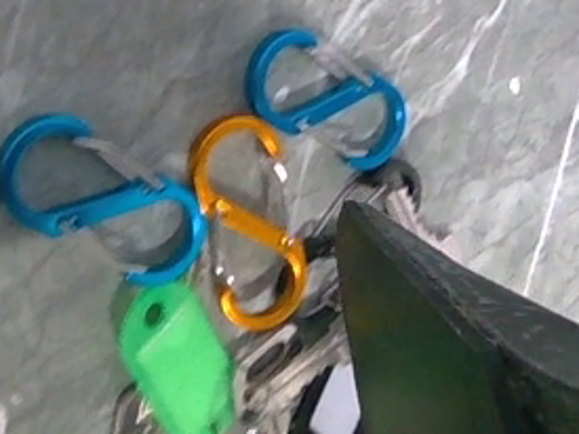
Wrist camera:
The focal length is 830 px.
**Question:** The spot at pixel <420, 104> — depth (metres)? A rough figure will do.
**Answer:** about 0.22 metres

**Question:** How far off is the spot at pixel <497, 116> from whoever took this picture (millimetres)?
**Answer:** about 242 millimetres

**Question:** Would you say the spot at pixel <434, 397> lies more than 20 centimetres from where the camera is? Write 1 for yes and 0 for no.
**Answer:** 0

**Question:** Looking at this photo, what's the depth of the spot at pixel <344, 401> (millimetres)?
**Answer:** about 222 millimetres

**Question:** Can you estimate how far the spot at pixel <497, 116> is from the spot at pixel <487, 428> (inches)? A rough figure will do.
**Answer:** about 7 inches

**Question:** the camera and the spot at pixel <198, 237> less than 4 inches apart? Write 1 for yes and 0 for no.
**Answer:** 0

